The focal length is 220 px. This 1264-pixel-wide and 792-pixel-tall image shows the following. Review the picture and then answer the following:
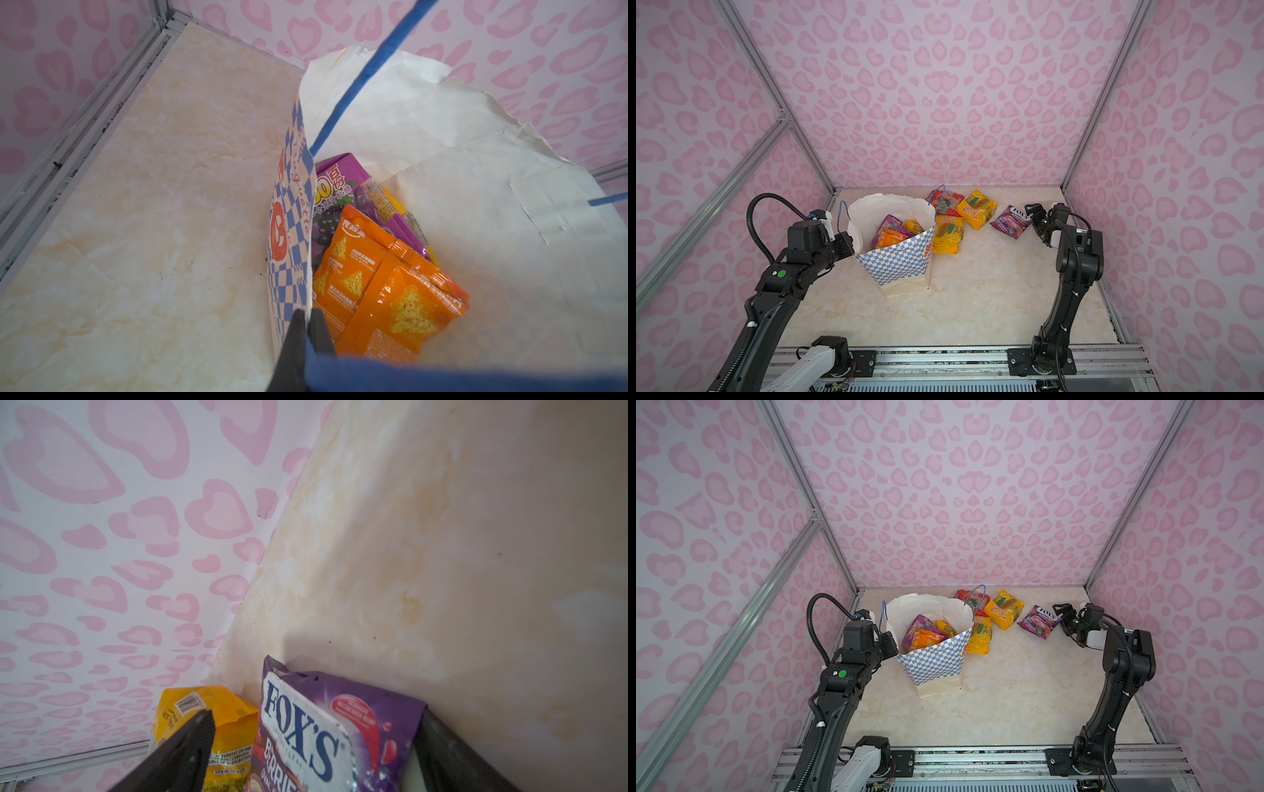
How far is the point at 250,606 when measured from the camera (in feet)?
0.96

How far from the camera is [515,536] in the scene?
7.7 centimetres

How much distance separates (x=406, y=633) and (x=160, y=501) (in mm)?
264

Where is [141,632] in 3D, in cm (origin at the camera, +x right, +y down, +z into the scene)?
(-28.7, 5.5, 36.8)

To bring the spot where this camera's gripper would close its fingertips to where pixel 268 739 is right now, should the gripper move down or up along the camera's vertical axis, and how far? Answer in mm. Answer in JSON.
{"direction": "down", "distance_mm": 37}

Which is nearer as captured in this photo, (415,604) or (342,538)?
(415,604)

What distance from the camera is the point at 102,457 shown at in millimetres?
192

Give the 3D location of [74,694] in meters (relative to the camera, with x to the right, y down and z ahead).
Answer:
(-0.489, 0.187, 0.449)

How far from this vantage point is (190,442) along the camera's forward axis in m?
0.20

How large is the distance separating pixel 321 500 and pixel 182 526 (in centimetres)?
17.6

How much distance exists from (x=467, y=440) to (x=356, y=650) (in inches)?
4.25

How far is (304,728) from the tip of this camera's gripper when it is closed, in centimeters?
2.8

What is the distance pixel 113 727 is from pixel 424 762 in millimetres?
854

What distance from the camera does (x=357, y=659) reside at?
0.13 metres

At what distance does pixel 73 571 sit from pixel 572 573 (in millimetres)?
409

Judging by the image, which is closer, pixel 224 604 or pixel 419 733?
pixel 419 733

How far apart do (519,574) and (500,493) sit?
3.0 cm

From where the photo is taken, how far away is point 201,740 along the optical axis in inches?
3.48

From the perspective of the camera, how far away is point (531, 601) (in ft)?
0.24

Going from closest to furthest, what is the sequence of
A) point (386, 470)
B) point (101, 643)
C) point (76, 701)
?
point (386, 470) < point (101, 643) < point (76, 701)

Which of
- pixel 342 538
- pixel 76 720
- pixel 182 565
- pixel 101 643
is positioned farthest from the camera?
pixel 76 720

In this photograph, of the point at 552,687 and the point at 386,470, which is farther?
the point at 386,470

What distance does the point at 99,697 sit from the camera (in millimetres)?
482

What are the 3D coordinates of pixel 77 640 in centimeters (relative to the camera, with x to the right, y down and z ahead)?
(-36.7, 6.3, 34.2)

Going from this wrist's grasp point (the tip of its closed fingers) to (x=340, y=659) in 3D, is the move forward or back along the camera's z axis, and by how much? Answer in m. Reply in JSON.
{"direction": "forward", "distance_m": 0.048}

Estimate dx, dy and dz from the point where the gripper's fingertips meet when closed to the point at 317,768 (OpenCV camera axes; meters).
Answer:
(0.004, 0.026, 0.011)

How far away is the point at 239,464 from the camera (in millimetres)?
226
